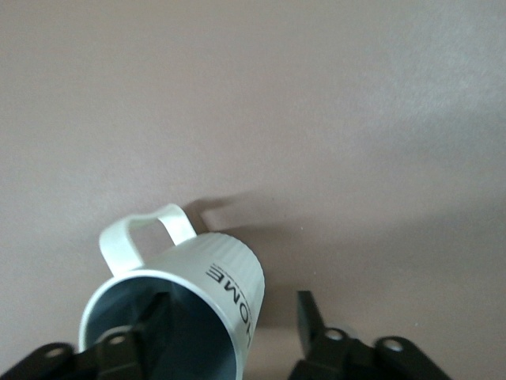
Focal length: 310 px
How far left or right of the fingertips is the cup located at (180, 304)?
Roughly 3.1 cm to the left.
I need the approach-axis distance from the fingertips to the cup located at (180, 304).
0.7 cm more.
